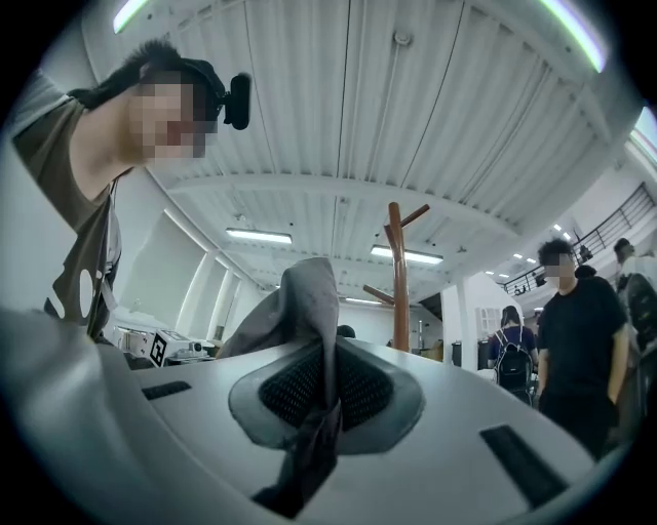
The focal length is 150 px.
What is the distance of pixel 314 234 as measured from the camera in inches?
104.70

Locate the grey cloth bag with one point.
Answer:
(303, 298)

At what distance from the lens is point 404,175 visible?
1449 millimetres

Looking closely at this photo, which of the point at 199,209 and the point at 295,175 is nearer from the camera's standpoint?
the point at 295,175

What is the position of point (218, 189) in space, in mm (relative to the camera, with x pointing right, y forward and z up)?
(-1475, 1686, 954)

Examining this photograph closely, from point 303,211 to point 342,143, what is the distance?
1146 millimetres

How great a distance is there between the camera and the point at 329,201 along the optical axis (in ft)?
6.477

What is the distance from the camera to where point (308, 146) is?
1.326 metres

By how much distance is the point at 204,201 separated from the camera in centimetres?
215.1

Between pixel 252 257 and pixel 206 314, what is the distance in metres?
2.006

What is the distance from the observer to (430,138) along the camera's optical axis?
3.404ft

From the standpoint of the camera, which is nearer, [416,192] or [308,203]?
[416,192]

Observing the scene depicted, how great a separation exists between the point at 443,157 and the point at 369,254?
81.79 inches

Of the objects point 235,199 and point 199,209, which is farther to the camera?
point 199,209

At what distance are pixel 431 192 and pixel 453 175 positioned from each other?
31.1 cm

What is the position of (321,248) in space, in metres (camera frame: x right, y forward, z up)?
(-0.155, 3.067, 0.246)

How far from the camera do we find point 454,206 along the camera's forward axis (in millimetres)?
1523

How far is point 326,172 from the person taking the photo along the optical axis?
5.203ft
